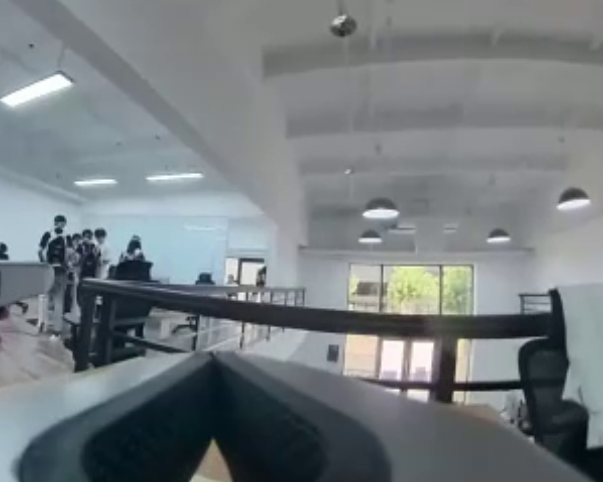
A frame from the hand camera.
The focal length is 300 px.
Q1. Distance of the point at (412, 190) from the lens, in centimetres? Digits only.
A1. 622.0

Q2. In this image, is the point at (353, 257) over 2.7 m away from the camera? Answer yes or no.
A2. yes

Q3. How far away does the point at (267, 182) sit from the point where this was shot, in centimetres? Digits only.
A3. 394.1

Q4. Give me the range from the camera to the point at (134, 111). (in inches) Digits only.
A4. 153.6

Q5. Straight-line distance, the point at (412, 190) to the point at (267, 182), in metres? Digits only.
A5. 3.539

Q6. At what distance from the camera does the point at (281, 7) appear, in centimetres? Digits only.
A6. 251.7

